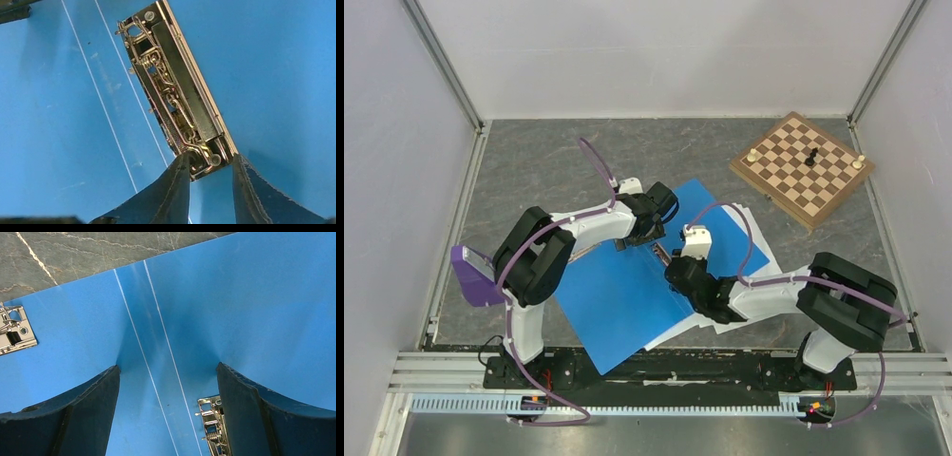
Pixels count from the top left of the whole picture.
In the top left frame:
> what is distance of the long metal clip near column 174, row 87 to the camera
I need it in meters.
0.168 m
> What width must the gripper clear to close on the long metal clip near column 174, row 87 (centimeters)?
3.1 cm
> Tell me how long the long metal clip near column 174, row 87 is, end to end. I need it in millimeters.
98 mm
